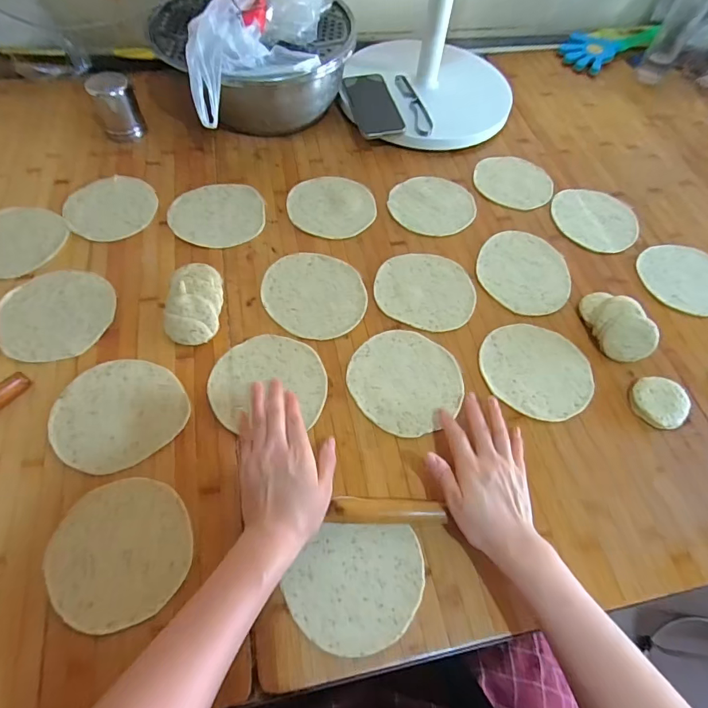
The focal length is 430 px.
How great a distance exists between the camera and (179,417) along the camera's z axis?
481 mm

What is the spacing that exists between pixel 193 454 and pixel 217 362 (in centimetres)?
11.1

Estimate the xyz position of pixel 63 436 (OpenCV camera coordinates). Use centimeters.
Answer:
(-30.9, 8.8, 45.9)

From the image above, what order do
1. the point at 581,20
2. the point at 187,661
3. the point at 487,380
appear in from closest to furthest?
the point at 187,661
the point at 487,380
the point at 581,20

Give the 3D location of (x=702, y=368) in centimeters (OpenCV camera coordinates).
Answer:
(44.8, 1.8, 55.3)

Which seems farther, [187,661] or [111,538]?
[111,538]

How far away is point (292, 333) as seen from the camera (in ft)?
1.78

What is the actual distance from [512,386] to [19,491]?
21.46 inches

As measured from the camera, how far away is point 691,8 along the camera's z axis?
80.5 cm

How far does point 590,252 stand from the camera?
64.7 cm

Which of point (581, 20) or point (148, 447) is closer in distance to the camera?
point (148, 447)

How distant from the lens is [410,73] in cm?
78.0

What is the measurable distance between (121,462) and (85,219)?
0.38 meters

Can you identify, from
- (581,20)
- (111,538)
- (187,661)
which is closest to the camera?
(187,661)

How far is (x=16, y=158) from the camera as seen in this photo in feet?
2.20

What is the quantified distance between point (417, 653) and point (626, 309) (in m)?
0.47

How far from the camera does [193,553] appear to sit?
41.5cm

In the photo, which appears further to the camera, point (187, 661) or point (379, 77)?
point (379, 77)

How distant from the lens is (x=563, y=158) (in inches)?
29.95

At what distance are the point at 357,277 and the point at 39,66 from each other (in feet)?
2.37

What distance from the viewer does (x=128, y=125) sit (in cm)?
70.4

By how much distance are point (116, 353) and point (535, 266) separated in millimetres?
573

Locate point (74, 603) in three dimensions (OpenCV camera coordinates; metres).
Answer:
(-0.251, 0.225, 0.387)
